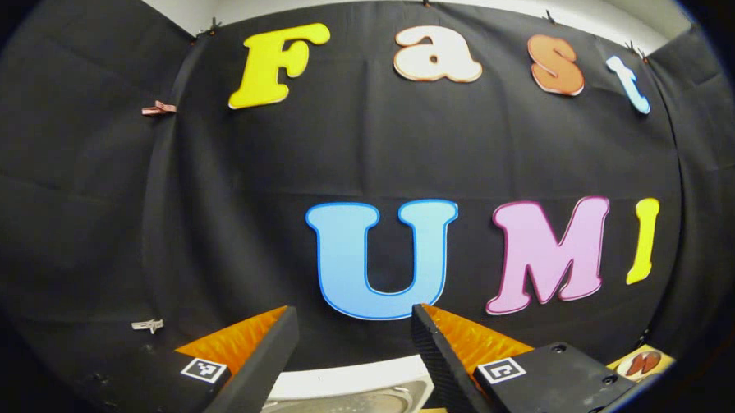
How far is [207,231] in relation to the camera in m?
0.571

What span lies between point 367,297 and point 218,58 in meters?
0.914

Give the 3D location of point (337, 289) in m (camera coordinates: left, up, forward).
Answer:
(0.063, -0.209, 0.552)

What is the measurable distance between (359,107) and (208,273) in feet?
1.999

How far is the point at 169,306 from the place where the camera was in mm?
541

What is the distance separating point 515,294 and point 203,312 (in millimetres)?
787

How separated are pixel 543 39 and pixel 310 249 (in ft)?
3.204

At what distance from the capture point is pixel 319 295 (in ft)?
1.818

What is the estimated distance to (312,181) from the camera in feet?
1.888

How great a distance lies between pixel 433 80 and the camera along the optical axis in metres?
0.580

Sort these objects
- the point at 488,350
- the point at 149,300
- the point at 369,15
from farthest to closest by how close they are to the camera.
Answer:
the point at 369,15
the point at 149,300
the point at 488,350

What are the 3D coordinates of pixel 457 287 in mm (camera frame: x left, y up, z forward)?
(-200, -205, 531)

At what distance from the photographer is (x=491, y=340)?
3.61 inches

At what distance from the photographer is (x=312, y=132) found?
0.585 metres

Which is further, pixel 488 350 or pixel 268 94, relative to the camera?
pixel 268 94

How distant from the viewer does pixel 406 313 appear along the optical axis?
1.754 feet

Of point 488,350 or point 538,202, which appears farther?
point 538,202

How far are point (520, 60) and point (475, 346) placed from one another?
0.805 m

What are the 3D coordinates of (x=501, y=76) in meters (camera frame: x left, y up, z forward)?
(-0.366, 0.384, 0.555)

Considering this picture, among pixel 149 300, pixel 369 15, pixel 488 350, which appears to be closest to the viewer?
pixel 488 350

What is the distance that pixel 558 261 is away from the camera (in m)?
0.491

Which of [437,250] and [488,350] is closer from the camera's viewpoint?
[488,350]

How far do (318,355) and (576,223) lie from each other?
0.717 metres
